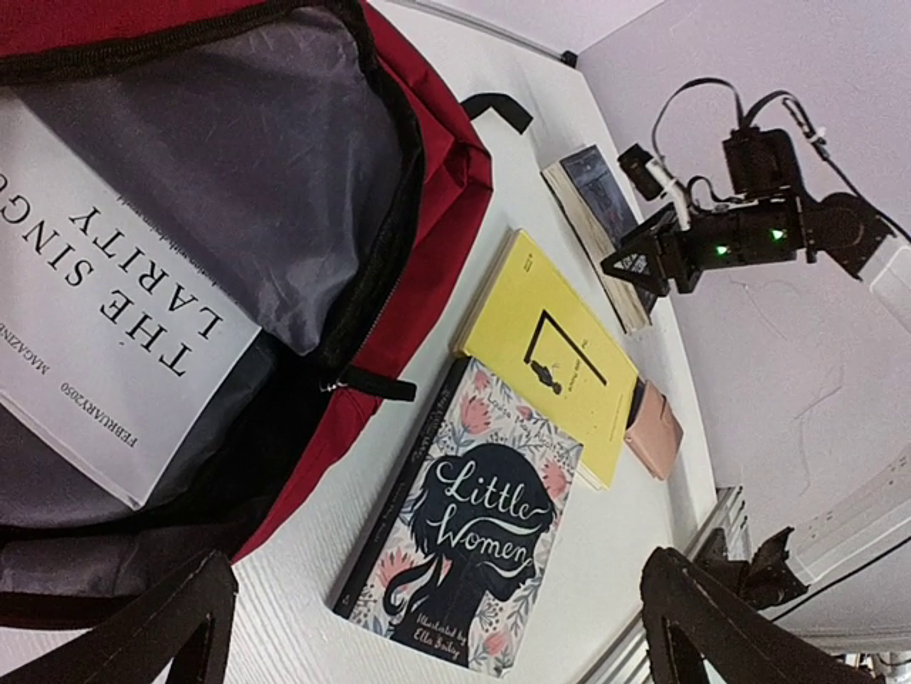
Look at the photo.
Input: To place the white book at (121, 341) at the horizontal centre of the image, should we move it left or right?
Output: Right.
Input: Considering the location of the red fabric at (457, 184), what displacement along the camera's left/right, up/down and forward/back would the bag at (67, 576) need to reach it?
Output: Right: 15.2 centimeters; up: 19.1 centimeters; forward: 18.1 centimeters.
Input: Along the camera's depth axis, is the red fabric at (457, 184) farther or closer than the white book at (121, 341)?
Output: Farther.
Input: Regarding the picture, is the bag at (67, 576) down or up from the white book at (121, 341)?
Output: Down.
